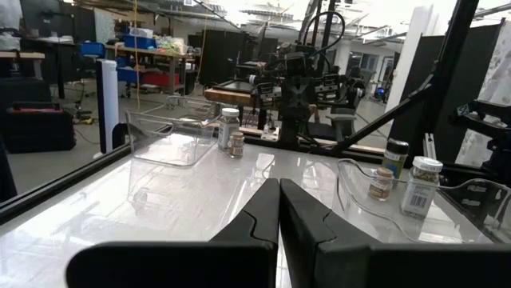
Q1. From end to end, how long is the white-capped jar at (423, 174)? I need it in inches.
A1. 4.4 in

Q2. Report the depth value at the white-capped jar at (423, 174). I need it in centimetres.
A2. 46.1 cm

